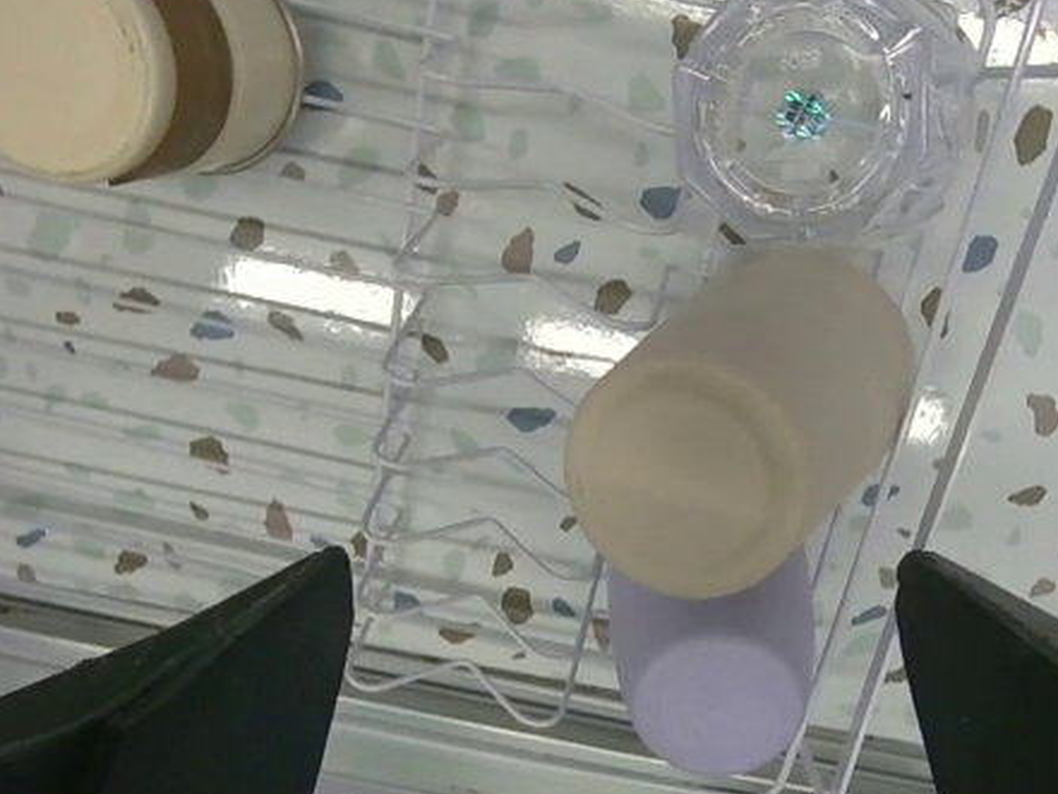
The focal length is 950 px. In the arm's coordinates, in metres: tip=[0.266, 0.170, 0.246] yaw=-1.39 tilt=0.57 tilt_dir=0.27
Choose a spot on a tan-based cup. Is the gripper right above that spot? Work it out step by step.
Tan-based cup: at (109, 56)
Where the gripper would land: (642, 443)
Error right in the picture ~ -0.141 m
Error up in the picture ~ 0.090 m
Picture right, in the arm's axes = (cos(yaw), sin(yaw)) = (cos(-1.39), sin(-1.39)) = (0.180, -0.984)
Picture up, in the arm's axes = (-sin(yaw), cos(yaw)) = (0.984, 0.180)
Move = error right * picture right + error up * picture up = -0.141 * (0.180, -0.984) + 0.090 * (0.984, 0.180) = (0.063, 0.155) m
Target = tip + move = (0.266, 0.170) + (0.063, 0.155) = (0.329, 0.325) m
Distance to move = sqrt(0.063**2 + 0.155**2) = 0.167 m
Lined up (within 0.02 m)? 0.167 >= 0.02, so no
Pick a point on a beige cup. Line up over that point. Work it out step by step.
Beige cup: at (759, 404)
Where the gripper would land: (642, 443)
Error right in the picture ~ 0.026 m
Error up in the picture ~ 0.011 m
Picture right, in the arm's axes = (cos(yaw), sin(yaw)) = (cos(-1.39), sin(-1.39)) = (0.180, -0.984)
Picture up, in the arm's axes = (-sin(yaw), cos(yaw)) = (0.984, 0.180)
Move = error right * picture right + error up * picture up = 0.026 * (0.180, -0.984) + 0.011 * (0.984, 0.180) = (0.016, -0.024) m
Target = tip + move = (0.266, 0.170) + (0.016, -0.024) = (0.282, 0.146) m
Distance to move = sqrt(0.016**2 + (-0.024)**2) = 0.029 m
Lined up already (within 0.02 m)? 0.029 >= 0.02, so no
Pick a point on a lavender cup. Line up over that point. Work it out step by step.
Lavender cup: at (716, 672)
Where the gripper would land: (642, 443)
Error right in the picture ~ 0.021 m
Error up in the picture ~ -0.080 m
Picture right, in the arm's axes = (cos(yaw), sin(yaw)) = (cos(-1.39), sin(-1.39)) = (0.180, -0.984)
Picture up, in the arm's axes = (-sin(yaw), cos(yaw)) = (0.984, 0.180)
Move = error right * picture right + error up * picture up = 0.021 * (0.180, -0.984) + (-0.080) * (0.984, 0.180) = (-0.075, -0.035) m
Target = tip + move = (0.266, 0.170) + (-0.075, -0.035) = (0.191, 0.135) m
Distance to move = sqrt((-0.075)**2 + (-0.035)**2) = 0.083 m
Lined up already (within 0.02 m)? 0.083 >= 0.02, so no
